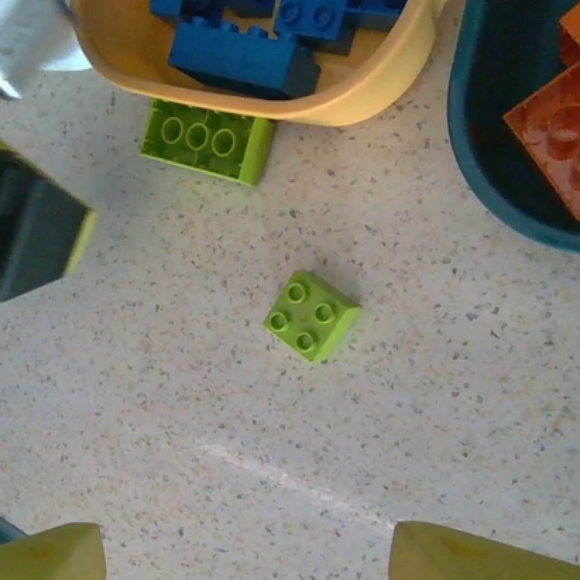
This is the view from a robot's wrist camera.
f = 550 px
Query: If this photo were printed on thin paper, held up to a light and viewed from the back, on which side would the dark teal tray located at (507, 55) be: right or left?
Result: left
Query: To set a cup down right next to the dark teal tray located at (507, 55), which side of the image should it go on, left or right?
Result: right
